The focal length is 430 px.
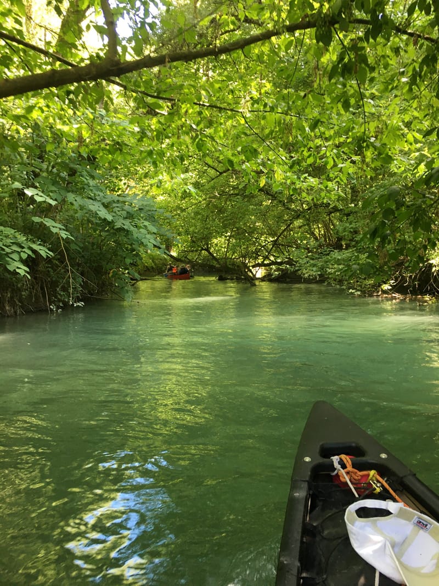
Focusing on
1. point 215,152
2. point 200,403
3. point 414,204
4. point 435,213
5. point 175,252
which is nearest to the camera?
point 414,204

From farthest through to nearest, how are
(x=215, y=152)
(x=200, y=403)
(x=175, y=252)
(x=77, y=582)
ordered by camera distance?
1. (x=175, y=252)
2. (x=215, y=152)
3. (x=200, y=403)
4. (x=77, y=582)

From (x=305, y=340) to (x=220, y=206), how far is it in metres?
10.8

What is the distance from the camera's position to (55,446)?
3682 millimetres

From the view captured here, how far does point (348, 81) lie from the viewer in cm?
409

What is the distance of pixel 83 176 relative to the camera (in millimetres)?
8883

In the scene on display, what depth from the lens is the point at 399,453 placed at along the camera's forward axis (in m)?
3.48

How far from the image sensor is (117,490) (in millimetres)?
3037

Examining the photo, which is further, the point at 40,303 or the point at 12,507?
the point at 40,303

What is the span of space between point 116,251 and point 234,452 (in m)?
9.51

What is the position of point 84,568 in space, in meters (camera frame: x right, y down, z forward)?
(-0.72, 1.46, 2.31)

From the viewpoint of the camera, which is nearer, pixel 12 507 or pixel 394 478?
pixel 394 478

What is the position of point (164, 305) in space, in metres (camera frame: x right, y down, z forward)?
(-1.71, 0.38, 13.56)

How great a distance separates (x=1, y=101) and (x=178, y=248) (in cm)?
1445

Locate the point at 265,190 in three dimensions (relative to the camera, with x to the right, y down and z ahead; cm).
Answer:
(174, -388, 1645)

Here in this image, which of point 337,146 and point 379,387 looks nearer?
point 379,387

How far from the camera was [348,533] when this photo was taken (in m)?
1.88

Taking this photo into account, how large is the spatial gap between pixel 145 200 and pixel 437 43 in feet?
30.5

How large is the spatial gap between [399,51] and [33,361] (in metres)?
5.98

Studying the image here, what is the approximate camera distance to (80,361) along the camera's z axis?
654cm

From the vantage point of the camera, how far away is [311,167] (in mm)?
12180

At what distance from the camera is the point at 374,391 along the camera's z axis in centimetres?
507

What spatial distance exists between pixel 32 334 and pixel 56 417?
4.65 m
